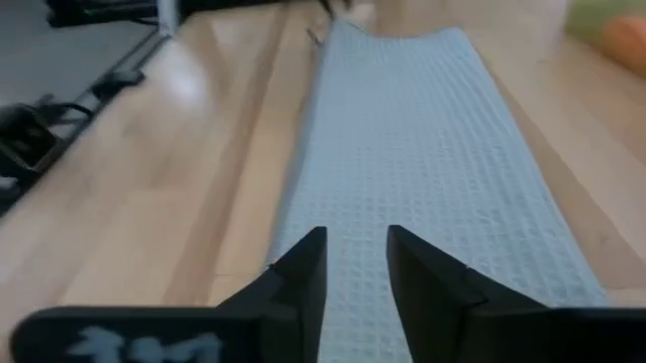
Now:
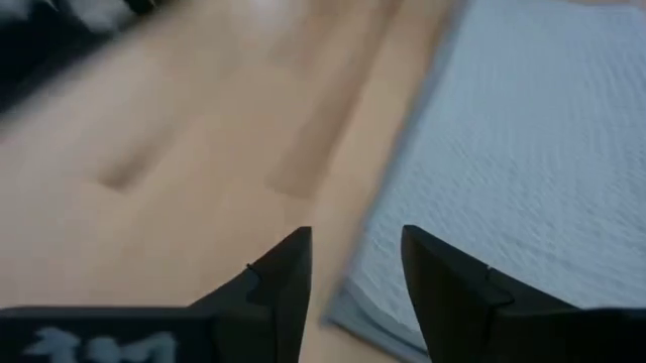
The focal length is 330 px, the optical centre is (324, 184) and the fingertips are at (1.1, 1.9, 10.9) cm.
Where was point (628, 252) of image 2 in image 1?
[491, 244]
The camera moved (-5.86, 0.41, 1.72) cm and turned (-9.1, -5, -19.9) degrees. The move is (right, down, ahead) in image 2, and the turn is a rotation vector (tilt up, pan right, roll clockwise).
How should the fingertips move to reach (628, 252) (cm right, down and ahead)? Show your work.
Match in image 1: (491, 244)
Lens distortion: small
With the camera's turn undone = (491, 244) rotated by (9.1, 5, 19.9) degrees = (500, 252)
Disparity in x = 500 - 628 = -128 px
Pixels from centre = 500 - 324 = 176 px
Depth = (focal length * move right - pixels from centre * move ahead) / disparity = (330 * (-5.86) - 176 * 1.72) / (-128) = (-1933.8 - 302.72) / (-128) = -2236.52 / (-128) = 17.5 cm
Right of the camera ~ 16.3 cm
Down from the camera ~ 3.7 cm
From the fingertips = (right, down, depth) - fingertips = (16.3, 3.7, 17.5) - (1.1, 1.9, 10.9) = (15.2, 1.8, 6.6) cm
Between the fingers? no
